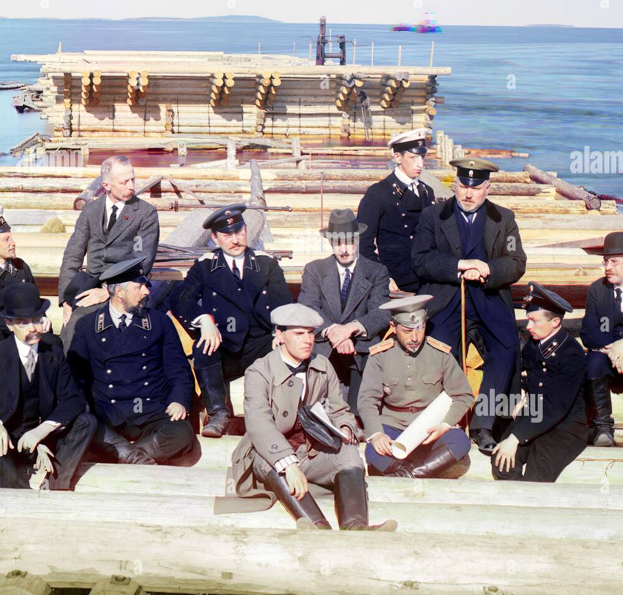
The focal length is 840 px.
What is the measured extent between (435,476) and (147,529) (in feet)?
7.13

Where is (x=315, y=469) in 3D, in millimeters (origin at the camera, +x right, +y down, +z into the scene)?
(30, 1180, 5810)

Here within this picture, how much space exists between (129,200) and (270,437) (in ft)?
9.41

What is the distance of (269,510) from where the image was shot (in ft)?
18.2

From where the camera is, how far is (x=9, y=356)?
5.94 meters

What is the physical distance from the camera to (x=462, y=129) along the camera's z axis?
73707 mm

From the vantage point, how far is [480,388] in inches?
266

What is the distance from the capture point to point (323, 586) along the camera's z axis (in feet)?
16.1

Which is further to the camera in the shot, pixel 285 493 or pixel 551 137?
pixel 551 137

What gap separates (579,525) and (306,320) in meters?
2.18

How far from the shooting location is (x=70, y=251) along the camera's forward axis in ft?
24.3

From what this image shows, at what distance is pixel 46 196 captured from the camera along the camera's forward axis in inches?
532

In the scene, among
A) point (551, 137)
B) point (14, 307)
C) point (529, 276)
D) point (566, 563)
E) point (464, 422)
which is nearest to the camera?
point (566, 563)

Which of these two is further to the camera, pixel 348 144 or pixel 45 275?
pixel 348 144

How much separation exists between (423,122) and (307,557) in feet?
84.8

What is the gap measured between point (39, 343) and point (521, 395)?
12.3 ft

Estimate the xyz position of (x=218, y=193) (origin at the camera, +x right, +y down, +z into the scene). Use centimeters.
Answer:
(-166, -185, 1492)

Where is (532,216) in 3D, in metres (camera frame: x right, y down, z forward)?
(3.33, -1.22, 12.61)

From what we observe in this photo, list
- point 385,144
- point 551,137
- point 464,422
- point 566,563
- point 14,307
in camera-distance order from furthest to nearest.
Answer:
point 551,137
point 385,144
point 464,422
point 14,307
point 566,563

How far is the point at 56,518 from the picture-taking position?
5.31m

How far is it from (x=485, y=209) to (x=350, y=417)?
2.29 metres

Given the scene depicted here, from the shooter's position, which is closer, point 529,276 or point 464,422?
point 464,422

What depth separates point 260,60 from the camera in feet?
111
